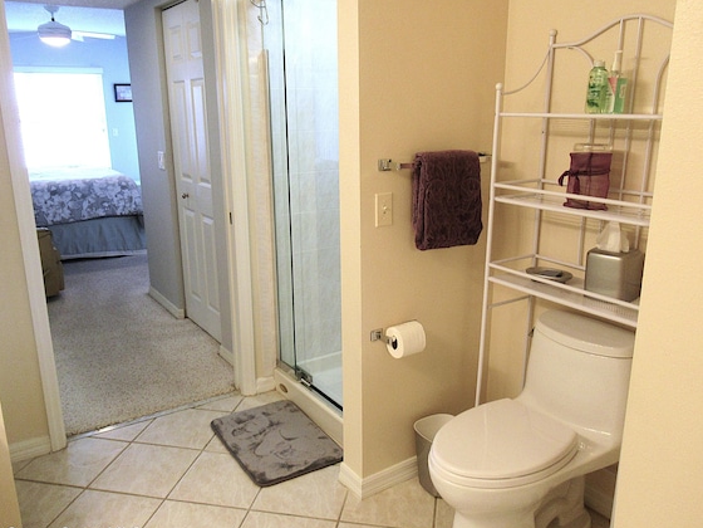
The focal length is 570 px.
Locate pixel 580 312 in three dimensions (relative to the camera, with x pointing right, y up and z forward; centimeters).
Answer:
(83, -18, 206)

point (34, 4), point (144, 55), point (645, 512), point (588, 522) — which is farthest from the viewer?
point (34, 4)

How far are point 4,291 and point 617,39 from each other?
2.52 m

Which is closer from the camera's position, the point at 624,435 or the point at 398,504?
the point at 624,435

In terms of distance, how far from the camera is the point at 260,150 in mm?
2850

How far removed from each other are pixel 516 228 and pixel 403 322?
2.01ft

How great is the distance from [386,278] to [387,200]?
290 mm

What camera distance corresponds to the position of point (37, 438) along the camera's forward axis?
8.41ft

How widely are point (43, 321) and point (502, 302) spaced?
6.44ft

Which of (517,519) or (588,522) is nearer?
(517,519)

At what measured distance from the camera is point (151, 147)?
424 centimetres

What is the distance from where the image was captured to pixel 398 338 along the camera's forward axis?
2074mm

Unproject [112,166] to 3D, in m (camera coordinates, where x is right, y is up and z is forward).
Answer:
(-3.60, 1.46, 8.50)

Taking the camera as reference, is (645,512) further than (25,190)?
No

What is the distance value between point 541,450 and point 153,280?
3733 mm

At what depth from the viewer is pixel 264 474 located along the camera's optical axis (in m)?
2.38

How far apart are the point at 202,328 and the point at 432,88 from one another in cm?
260

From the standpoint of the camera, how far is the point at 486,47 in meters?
2.15

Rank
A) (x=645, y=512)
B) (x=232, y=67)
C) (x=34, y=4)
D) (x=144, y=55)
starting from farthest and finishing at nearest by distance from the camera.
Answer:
(x=34, y=4) → (x=144, y=55) → (x=232, y=67) → (x=645, y=512)

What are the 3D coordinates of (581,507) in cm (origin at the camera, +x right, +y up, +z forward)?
(83, -88, 205)

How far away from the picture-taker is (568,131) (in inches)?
80.2

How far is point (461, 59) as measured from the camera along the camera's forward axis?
209cm

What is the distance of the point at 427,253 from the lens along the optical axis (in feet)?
7.15
